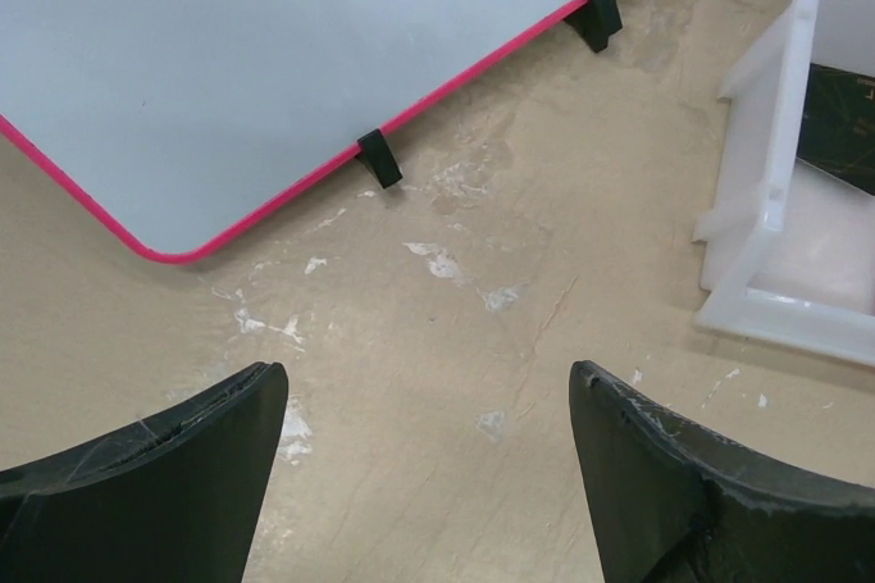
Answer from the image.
<question>which way does the white bin at column 847, row 272 move in the image to get to the dark card, up or down? Answer in JSON.</question>
<answer>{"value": "up"}</answer>
<question>Can you say whether the white bin at column 847, row 272 must move left to come in line with the gripper, which is not moving? Answer in JSON.</question>
<answer>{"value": true}</answer>
<question>Would a 8 cm advance of the gripper leave its fingertips short of the spot where they're even with the white bin at column 847, row 272? Answer in JSON.</question>
<answer>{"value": true}</answer>
<question>Which direction should the gripper move sideways to give the dark card a wide berth? Answer in JSON.</question>
<answer>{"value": "left"}</answer>
